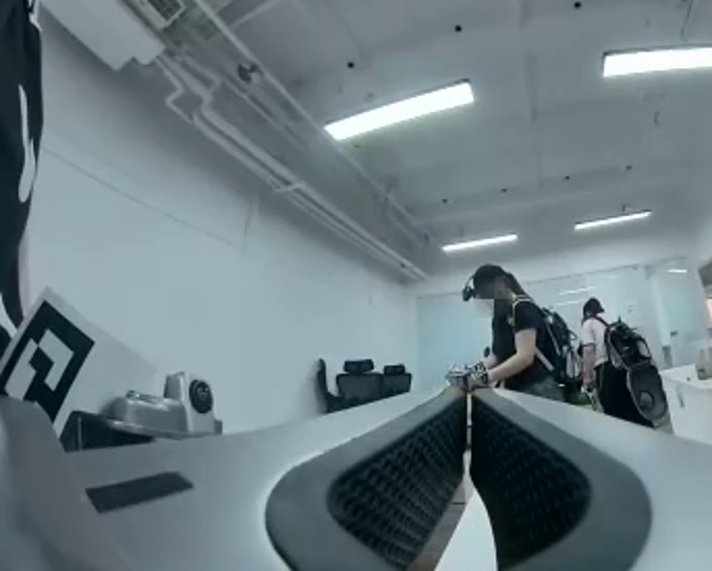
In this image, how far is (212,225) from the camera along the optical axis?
2.957 m

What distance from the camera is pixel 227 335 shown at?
300.4 cm

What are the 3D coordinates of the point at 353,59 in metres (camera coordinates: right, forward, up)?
(-0.156, 2.526, 2.058)

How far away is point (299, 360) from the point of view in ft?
12.215

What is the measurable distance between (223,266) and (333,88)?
2.026 meters

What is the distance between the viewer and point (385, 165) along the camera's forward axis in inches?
164.80

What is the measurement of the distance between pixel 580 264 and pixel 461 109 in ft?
12.030

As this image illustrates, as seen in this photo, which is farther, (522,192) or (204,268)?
(522,192)

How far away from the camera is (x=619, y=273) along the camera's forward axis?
4180 mm

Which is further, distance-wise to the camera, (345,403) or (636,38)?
(345,403)

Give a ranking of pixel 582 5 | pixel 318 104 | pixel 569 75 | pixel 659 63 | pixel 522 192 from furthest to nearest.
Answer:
pixel 522 192
pixel 318 104
pixel 569 75
pixel 582 5
pixel 659 63

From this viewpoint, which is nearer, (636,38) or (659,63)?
(659,63)

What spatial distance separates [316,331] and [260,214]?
1.499 meters

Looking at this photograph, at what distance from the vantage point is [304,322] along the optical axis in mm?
3852

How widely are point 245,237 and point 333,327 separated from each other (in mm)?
1634

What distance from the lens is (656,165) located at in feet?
10.149

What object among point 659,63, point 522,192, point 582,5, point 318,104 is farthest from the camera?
point 522,192

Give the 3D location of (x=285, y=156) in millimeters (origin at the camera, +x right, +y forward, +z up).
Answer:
(-824, 3362, 1354)

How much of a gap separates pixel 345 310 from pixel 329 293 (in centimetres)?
40.0

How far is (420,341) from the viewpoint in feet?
19.428

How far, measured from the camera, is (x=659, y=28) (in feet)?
4.196

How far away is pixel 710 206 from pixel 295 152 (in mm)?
6119

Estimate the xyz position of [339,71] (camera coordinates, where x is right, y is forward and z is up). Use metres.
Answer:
(-0.287, 2.684, 2.012)
